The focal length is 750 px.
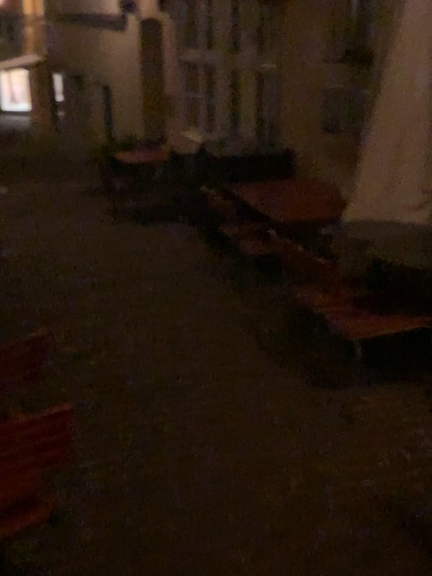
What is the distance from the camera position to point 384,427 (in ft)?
11.1

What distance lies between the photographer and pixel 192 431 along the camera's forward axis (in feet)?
11.4

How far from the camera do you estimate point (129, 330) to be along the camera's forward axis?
4.93 meters

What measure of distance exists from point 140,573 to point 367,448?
1.20m

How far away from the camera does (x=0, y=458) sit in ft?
6.26

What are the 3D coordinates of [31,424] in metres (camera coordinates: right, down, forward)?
(-0.47, 0.35, 1.91)

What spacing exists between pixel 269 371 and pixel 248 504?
138 cm

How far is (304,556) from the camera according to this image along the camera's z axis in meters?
2.49

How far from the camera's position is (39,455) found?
1.95 metres

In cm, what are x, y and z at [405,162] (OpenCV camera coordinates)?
(111, -73, 438)

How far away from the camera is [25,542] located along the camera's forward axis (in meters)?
2.56

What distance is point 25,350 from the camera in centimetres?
246

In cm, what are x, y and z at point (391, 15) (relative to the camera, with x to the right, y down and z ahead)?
(100, -154, 429)

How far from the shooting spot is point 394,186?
14.6ft
